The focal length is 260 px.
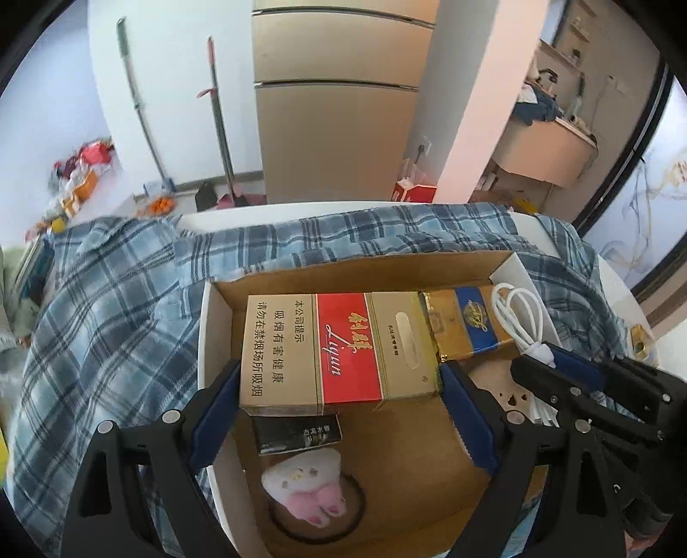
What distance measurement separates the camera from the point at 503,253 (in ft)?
0.64

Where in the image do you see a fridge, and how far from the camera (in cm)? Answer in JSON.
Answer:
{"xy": [338, 99], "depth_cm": 66.9}

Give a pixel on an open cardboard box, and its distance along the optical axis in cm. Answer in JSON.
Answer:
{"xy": [365, 270], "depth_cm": 17.7}

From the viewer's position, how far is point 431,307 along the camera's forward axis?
0.18 metres

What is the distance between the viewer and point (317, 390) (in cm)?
10.0

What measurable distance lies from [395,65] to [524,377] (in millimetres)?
871

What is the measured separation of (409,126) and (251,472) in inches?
39.08

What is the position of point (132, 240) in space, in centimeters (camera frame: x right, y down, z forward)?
(-20.1, -4.7, 18.8)

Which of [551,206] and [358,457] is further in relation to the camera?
[551,206]

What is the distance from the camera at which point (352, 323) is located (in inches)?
4.77

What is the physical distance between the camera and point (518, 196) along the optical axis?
169.4 centimetres

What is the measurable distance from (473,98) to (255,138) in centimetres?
107.6

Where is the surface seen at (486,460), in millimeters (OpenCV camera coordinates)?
(44, 53, 60)

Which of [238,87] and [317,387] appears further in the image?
[238,87]

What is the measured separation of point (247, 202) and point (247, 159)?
35.4 centimetres

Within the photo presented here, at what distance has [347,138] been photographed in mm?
803

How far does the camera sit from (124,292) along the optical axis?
164mm

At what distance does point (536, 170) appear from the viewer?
1.07 meters

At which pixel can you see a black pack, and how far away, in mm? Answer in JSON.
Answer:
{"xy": [296, 434], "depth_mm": 127}

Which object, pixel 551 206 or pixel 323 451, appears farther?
pixel 551 206
